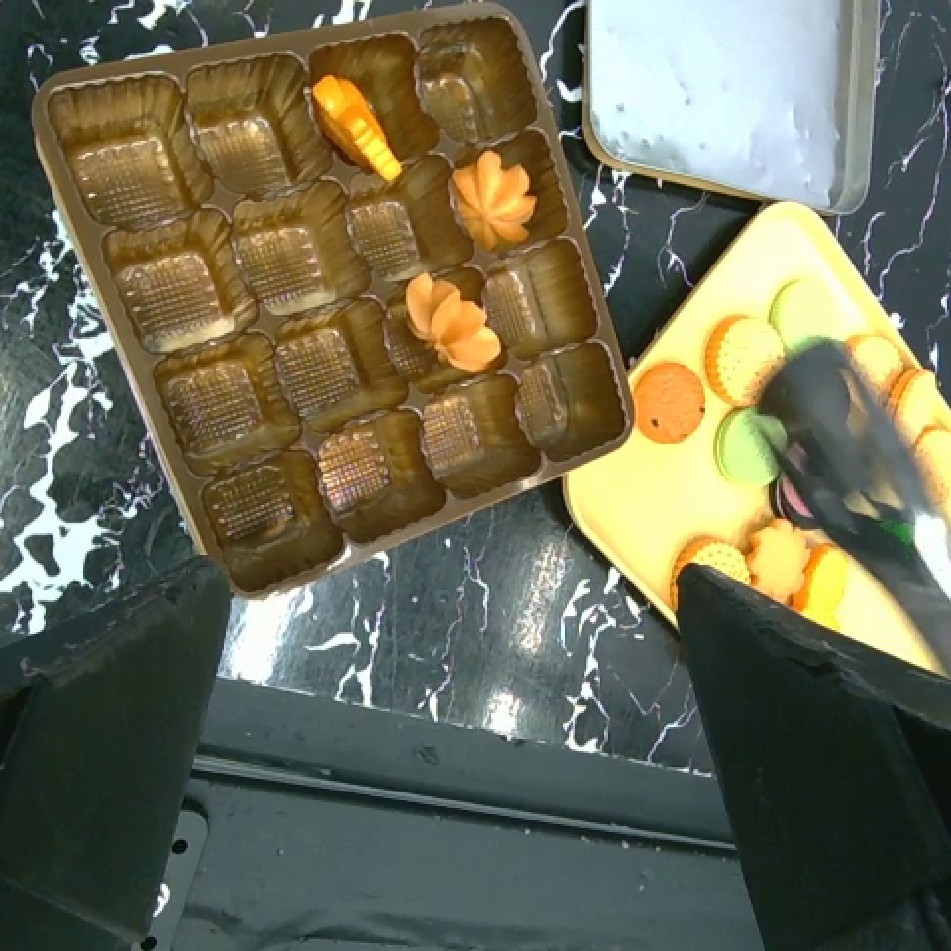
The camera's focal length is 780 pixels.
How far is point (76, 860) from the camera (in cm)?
9.0
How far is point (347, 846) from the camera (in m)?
0.345
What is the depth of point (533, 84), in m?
0.297
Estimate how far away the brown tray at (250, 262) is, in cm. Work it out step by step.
Actual size ≈ 17.8 cm
Opposite edges: (117, 349), (574, 197)
Size in pixels = √((574 − 117)² + (349 − 197)²) = 482 px
Depth = focal length × actual size / size in pixels = 780 × 17.8 / 482 = 28.8 cm
